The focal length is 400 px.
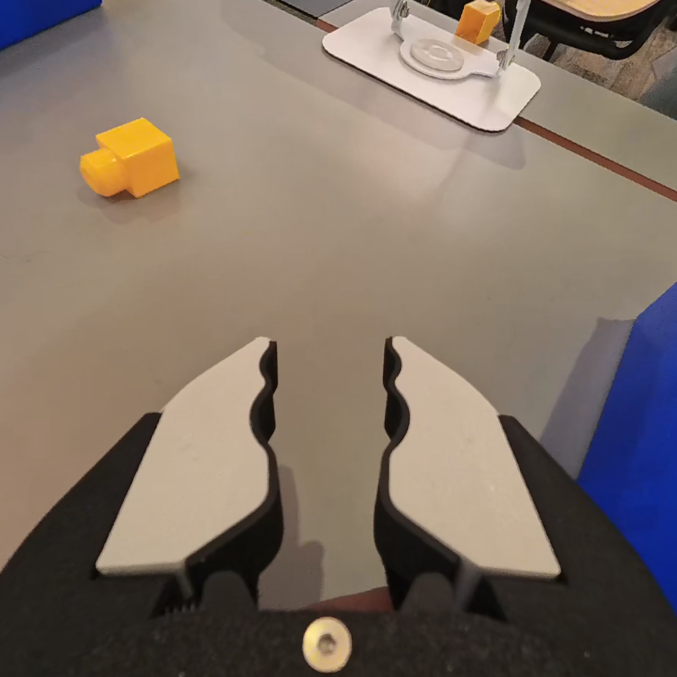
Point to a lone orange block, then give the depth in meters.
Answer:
[131,164], 0.275 meters

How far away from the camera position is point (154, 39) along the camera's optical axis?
16.43 inches

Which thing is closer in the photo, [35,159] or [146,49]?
[35,159]

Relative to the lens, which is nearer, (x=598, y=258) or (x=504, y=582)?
(x=504, y=582)

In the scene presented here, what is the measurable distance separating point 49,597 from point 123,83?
0.436 m

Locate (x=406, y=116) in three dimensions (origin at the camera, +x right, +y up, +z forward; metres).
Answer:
(0.067, 0.218, 0.416)

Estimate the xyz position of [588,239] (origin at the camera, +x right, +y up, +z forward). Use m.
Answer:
(0.216, 0.083, 0.356)

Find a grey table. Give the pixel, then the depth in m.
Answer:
(320, 231), 0.308 m

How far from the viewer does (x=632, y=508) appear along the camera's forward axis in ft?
0.520

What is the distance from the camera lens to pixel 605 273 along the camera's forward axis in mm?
335

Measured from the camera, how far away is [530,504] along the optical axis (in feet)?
0.229

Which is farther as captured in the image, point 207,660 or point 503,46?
point 503,46

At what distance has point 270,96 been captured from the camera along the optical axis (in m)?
0.396

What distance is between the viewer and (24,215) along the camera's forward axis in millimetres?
270

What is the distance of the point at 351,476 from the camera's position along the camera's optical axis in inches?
8.23

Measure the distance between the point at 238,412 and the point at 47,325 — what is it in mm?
201

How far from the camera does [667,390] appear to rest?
192mm

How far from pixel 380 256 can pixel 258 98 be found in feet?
0.701

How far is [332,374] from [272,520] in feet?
0.566
